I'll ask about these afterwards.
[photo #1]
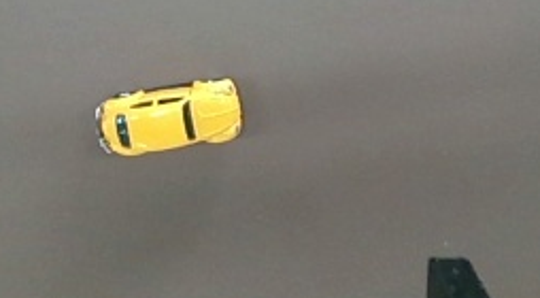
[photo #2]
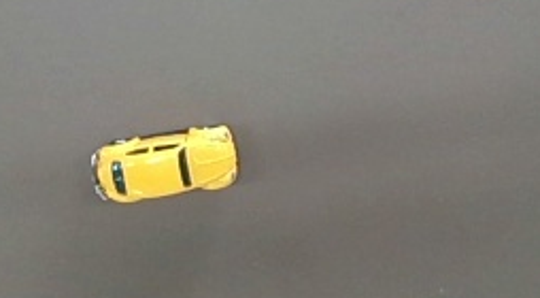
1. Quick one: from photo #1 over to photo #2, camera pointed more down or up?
Up.
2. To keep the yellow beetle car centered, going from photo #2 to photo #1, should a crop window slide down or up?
Up.
